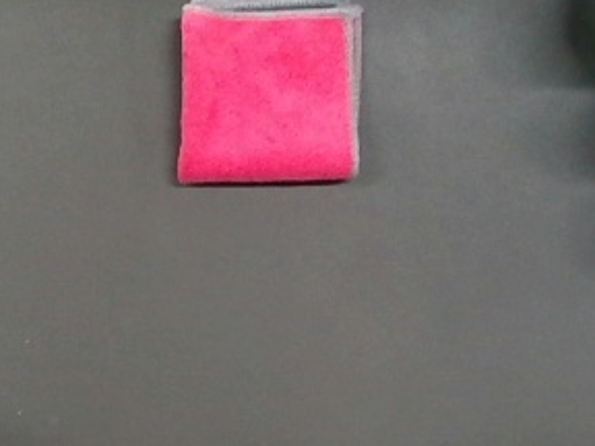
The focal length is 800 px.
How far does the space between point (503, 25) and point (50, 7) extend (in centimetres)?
30.6

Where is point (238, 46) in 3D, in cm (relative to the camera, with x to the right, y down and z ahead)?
(-4.0, -11.5, 53.8)

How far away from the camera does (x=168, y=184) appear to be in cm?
55.1

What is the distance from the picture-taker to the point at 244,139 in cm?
53.9

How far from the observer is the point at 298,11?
21.53 inches

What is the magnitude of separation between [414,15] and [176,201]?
0.667 ft

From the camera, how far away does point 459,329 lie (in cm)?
57.5

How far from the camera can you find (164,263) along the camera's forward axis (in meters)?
0.552

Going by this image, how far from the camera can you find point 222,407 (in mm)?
557

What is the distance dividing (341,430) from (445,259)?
0.141 metres

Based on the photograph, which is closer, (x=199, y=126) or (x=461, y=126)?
(x=199, y=126)

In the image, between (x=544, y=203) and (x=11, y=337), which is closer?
(x=11, y=337)

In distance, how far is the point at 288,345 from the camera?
0.562m

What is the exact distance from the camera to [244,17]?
53.9cm

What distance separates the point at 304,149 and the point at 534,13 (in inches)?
7.18

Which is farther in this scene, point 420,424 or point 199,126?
point 420,424

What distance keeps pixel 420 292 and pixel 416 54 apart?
162mm

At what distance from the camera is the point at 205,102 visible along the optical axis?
0.535 m

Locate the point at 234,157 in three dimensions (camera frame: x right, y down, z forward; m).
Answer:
(-0.043, -0.043, 0.538)

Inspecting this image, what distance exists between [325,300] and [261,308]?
4.5 cm

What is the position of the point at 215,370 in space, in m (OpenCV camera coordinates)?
(-0.058, 0.104, 0.556)
